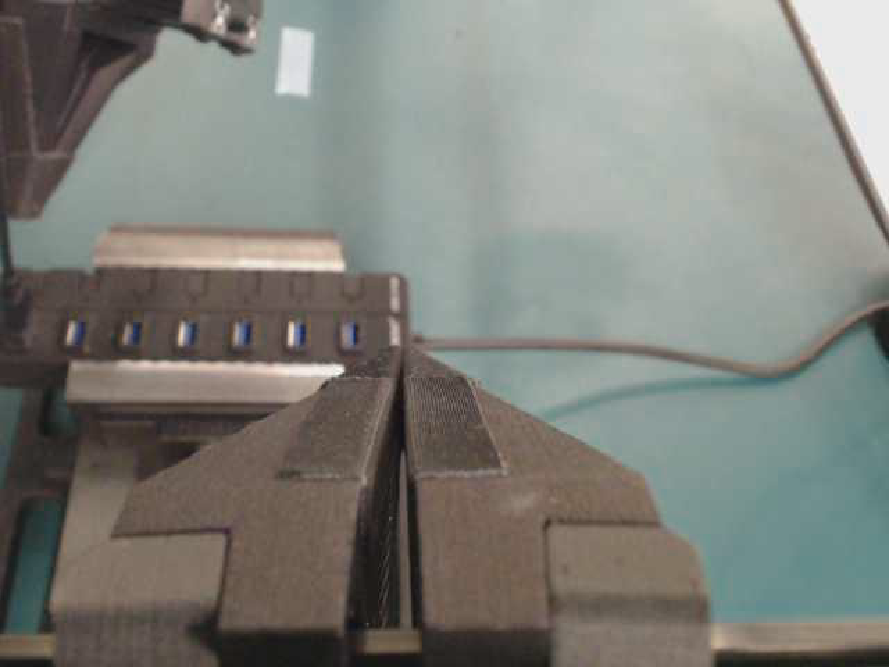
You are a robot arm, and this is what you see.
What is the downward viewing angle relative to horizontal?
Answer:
around 55 degrees
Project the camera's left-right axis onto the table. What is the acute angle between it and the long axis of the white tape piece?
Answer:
around 85 degrees
